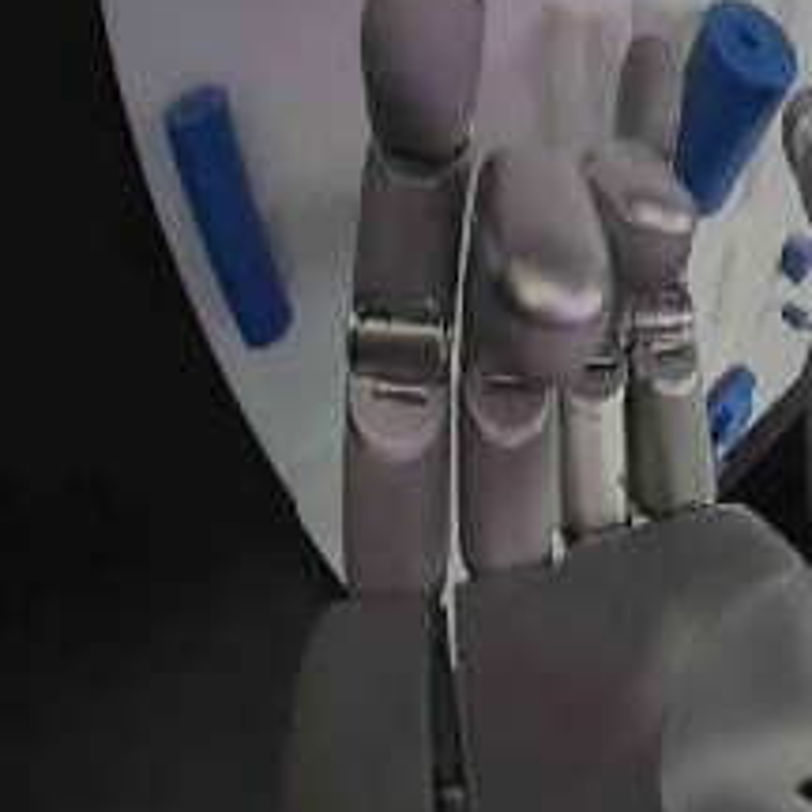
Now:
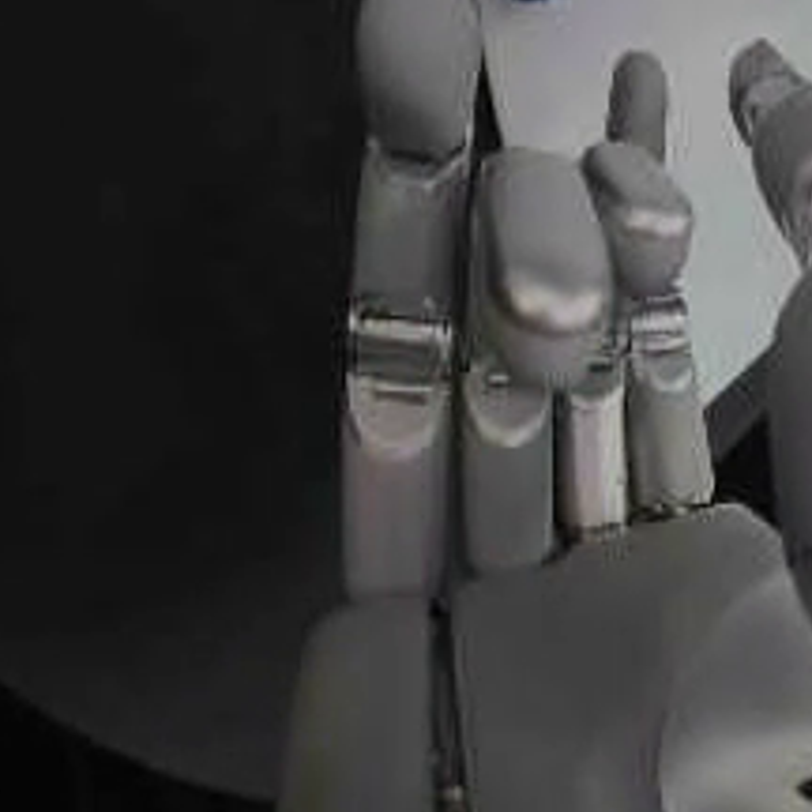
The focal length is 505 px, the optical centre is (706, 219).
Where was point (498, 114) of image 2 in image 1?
[253, 427]
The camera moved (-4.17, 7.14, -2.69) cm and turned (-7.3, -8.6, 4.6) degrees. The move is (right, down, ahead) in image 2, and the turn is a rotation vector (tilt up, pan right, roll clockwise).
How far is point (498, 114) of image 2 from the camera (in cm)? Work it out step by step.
Same point in image 1: (253, 427)
Lens distortion: too large to triangulate
Estimated depth ≈ 15.9 cm
